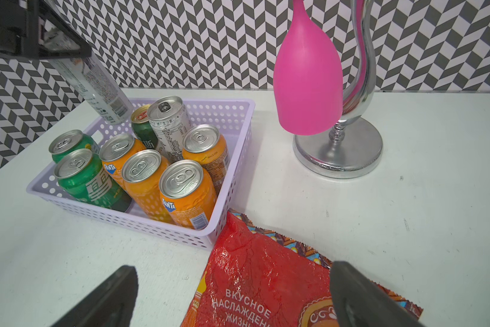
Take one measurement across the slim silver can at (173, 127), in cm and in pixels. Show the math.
True size ≈ 5.5 cm
Opposite edges: (155, 135), (190, 121)
Apparent size = √((190 - 155)² + (135 - 121)²) = 38 px
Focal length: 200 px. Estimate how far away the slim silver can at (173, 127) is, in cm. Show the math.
Distance = focal length × true size / apparent size = 200 × 5.5 / 38 = 28.9 cm
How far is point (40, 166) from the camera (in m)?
0.484
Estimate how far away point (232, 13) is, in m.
0.458
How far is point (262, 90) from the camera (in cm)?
52.7
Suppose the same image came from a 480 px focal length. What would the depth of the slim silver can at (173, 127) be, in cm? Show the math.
Distance = focal length × true size / apparent size = 480 × 5.5 / 38 = 69.5 cm
